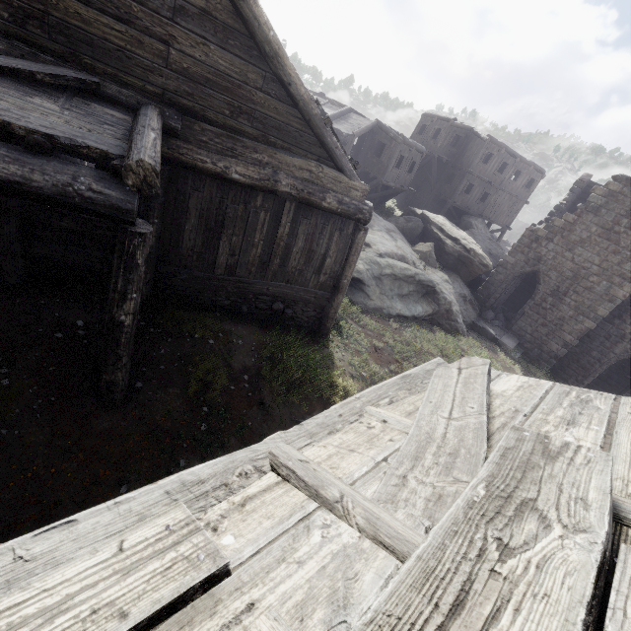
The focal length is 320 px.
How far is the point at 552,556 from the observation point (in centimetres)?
105

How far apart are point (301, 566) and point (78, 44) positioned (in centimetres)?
693

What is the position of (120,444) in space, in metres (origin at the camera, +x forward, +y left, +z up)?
(5.29, 3.26, -2.16)

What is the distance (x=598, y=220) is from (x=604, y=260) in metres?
2.17

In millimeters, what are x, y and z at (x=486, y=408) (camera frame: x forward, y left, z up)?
(2217, -1202, -655)

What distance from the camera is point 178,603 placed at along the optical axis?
1.06 m

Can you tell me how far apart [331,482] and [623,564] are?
1.10 metres

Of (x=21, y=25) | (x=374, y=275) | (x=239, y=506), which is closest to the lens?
(x=239, y=506)

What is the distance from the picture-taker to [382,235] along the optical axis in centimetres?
1805

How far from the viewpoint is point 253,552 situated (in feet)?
4.20

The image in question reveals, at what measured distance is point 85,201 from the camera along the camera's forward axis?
12.6ft

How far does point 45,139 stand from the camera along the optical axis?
3580mm

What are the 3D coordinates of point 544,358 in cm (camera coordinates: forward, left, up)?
(1916, -1392, -260)

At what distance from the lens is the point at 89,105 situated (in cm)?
458

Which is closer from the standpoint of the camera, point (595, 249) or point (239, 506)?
point (239, 506)

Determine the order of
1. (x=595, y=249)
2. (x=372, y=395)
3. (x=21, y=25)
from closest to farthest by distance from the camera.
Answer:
(x=372, y=395)
(x=21, y=25)
(x=595, y=249)

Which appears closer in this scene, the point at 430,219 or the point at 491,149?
the point at 430,219

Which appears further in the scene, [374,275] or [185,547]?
[374,275]

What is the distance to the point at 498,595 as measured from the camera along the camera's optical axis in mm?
947

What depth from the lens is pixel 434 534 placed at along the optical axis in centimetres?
115

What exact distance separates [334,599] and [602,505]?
3.57ft

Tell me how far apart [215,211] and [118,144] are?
2506mm

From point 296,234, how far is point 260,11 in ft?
12.4
